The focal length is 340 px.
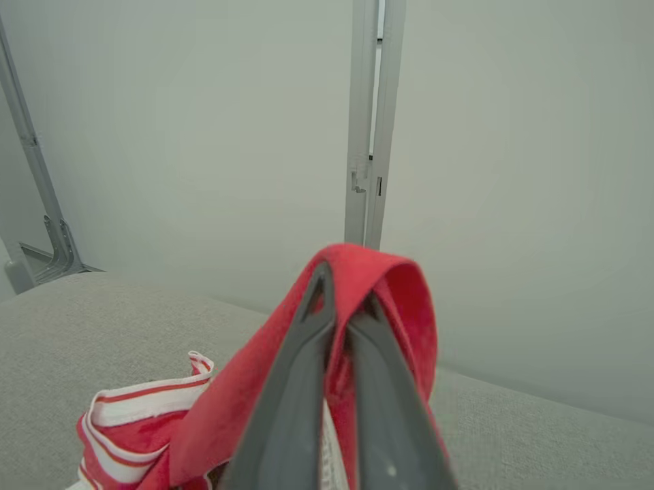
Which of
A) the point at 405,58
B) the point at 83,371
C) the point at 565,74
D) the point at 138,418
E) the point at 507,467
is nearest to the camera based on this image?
the point at 138,418

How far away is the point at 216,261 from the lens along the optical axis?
849mm

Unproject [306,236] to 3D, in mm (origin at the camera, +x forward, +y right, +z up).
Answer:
(709, -42, 18)

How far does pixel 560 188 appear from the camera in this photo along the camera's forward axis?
48.5cm

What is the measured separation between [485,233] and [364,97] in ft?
0.987

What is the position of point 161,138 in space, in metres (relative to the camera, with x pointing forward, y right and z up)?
(0.763, -0.378, 0.245)

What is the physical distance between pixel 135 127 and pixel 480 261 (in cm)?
80.5

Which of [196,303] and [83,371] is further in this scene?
[196,303]

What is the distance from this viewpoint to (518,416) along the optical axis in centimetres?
33.2

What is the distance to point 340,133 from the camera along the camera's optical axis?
59.2 cm

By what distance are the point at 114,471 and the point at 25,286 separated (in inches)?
35.47

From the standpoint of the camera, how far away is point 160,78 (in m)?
0.696

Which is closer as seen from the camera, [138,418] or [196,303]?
[138,418]

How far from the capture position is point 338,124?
586 millimetres

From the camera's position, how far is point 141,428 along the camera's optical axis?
21.3 centimetres

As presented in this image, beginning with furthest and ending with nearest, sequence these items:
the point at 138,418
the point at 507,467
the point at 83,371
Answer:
the point at 83,371 → the point at 507,467 → the point at 138,418

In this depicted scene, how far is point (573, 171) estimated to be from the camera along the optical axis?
47.0cm

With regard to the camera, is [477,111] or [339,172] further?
[339,172]

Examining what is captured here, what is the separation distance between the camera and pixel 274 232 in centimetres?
74.0

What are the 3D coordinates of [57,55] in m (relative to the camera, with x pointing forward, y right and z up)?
(0.788, -0.659, 0.464)

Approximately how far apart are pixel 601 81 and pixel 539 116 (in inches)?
3.09

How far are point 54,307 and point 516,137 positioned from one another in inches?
27.70

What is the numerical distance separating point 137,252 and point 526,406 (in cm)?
99.5
